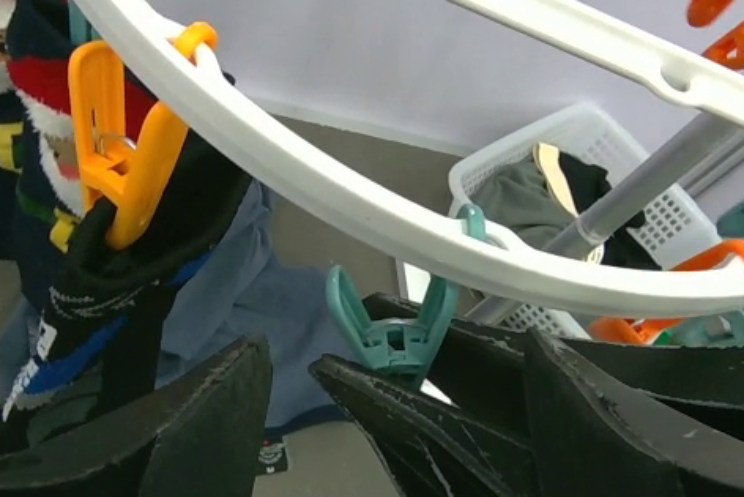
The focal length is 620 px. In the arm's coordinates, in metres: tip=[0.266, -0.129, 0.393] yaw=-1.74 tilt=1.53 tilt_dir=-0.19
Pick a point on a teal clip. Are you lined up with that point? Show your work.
Teal clip: at (394, 347)
Going straight down, the gripper lands at: (355, 387)
Gap right in the image ≈ 0.011 m
Gap up in the image ≈ 0.013 m
Image right, in the arm's axes = (cos(yaw), sin(yaw)) = (cos(-1.74), sin(-1.74)) = (-0.168, -0.986)
Image up, in the arm's axes = (-sin(yaw), cos(yaw)) = (0.986, -0.168)
Move = gap right × image right + gap up × image up = 0.011 × (-0.168, -0.986) + 0.013 × (0.986, -0.168) = (0.011, -0.013) m
New position = tip + move = (0.266, -0.129) + (0.011, -0.013) = (0.277, -0.142) m
Distance to move = √(0.011² + (-0.013)²) = 0.017 m
Lined up (within 0.02 m)? 0.017 < 0.02, so yes
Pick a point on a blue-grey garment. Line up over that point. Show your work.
Blue-grey garment: at (245, 292)
Going straight down, the gripper lands at: (355, 387)
Gap right in the image ≈ 0.016 m, after correcting for the viewing angle (in raw pixels, the point is left of the landing spot)
Gap up in the image ≈ 0.237 m
Image right, in the arm's axes = (cos(yaw), sin(yaw)) = (cos(-1.74), sin(-1.74)) = (-0.168, -0.986)
Image up, in the arm's axes = (-sin(yaw), cos(yaw)) = (0.986, -0.168)
Move = gap right × image right + gap up × image up = 0.016 × (-0.168, -0.986) + 0.237 × (0.986, -0.168) = (0.231, -0.056) m
New position = tip + move = (0.266, -0.129) + (0.231, -0.056) = (0.497, -0.185) m
Distance to move = √(0.231² + (-0.056)²) = 0.238 m
Lined up to begin with (within 0.02 m)? 0.238 ≥ 0.02, so no
